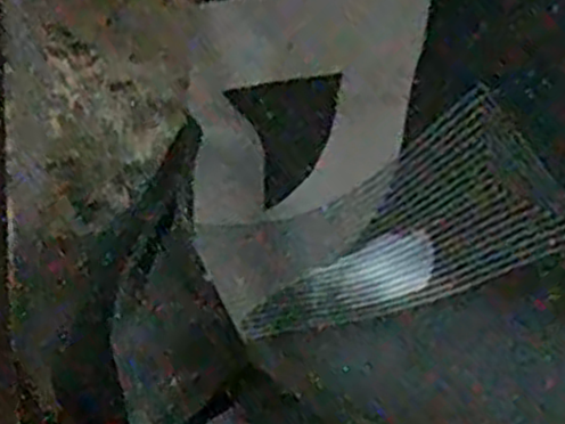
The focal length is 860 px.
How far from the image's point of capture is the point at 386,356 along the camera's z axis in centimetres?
33.4

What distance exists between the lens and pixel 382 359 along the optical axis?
33.5 cm

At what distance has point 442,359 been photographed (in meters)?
0.324

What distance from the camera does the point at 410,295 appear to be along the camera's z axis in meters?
0.328

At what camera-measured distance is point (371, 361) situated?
1.105 feet
